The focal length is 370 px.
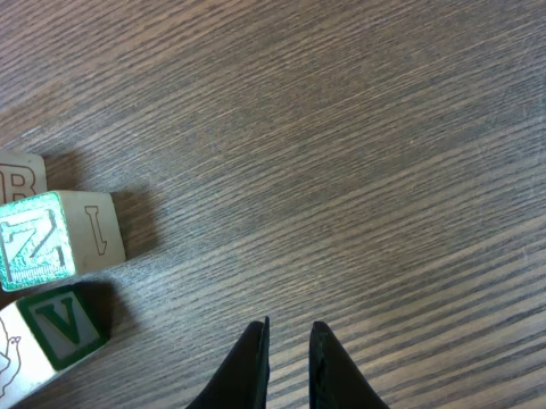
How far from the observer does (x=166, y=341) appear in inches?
5.96

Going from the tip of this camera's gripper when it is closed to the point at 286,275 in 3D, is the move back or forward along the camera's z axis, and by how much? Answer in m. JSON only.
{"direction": "forward", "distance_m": 0.048}

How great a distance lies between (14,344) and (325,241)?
0.374ft

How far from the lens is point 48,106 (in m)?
0.160

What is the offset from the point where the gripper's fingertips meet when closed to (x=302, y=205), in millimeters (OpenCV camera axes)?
(7, -34, 46)

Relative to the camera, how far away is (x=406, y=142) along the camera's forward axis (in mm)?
134

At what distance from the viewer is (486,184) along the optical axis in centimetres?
12.9

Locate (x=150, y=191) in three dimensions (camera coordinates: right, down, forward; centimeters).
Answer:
(-4.9, -0.5, 15.2)

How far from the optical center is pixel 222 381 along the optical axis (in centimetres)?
6.3

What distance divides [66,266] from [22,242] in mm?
18

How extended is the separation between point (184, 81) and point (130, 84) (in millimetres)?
24

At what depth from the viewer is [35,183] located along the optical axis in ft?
0.505

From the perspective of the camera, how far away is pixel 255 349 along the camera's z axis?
0.248 ft

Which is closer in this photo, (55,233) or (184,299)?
(55,233)

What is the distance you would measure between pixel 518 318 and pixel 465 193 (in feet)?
0.159

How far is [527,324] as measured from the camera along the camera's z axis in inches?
5.00

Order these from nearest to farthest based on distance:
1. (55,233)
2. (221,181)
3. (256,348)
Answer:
1. (256,348)
2. (55,233)
3. (221,181)

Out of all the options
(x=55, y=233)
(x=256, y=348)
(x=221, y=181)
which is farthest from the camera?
(x=221, y=181)

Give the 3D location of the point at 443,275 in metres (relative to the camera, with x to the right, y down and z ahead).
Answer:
(0.062, 0.026, 0.132)

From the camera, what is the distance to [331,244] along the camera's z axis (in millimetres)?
139

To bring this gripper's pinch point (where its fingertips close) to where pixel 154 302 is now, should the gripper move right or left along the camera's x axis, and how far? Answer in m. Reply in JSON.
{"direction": "left", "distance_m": 0.052}

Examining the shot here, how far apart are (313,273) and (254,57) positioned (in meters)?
0.087

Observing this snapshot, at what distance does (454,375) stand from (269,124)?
0.382 ft

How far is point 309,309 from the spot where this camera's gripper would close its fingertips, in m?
0.048

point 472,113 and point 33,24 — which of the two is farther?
point 33,24

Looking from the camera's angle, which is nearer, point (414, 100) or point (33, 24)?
point (414, 100)

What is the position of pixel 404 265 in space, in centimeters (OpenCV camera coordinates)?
(4.9, 2.3, 13.5)
